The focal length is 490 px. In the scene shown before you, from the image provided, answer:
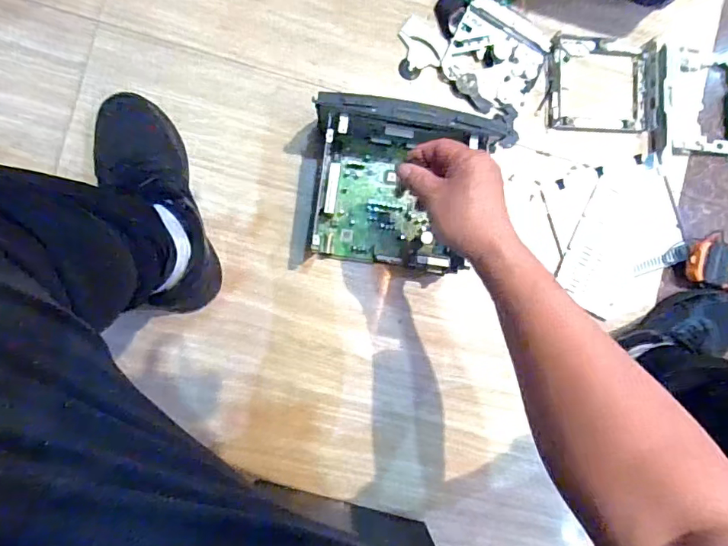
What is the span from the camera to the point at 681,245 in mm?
674

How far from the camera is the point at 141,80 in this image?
63.0 centimetres

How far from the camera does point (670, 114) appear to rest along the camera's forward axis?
66.0 cm

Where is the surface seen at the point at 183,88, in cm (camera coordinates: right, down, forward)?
(-23.6, -24.0, 63.8)

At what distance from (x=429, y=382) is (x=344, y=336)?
0.129 m

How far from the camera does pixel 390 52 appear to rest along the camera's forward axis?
2.133 ft

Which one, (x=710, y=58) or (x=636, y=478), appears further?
(x=710, y=58)

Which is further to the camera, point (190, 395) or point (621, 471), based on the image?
point (190, 395)

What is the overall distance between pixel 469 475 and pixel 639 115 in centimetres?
55.0

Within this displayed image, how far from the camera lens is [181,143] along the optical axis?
61.7 centimetres

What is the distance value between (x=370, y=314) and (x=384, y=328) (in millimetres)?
26

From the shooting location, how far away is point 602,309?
663mm

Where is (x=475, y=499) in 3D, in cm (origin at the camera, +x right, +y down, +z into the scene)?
(15.0, 30.6, 65.5)

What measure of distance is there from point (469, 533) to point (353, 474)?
17.8 cm

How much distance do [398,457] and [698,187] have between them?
1.861ft

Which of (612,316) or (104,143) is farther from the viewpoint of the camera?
(612,316)

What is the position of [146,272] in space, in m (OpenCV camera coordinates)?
(-0.197, 0.000, 0.444)

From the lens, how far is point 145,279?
440 mm

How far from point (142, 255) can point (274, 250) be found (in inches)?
8.37

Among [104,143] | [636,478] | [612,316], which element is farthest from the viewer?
[612,316]

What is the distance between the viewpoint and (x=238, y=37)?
0.643 m

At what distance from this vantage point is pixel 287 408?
2.048ft

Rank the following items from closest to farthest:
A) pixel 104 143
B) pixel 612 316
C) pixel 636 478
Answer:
pixel 636 478 → pixel 104 143 → pixel 612 316
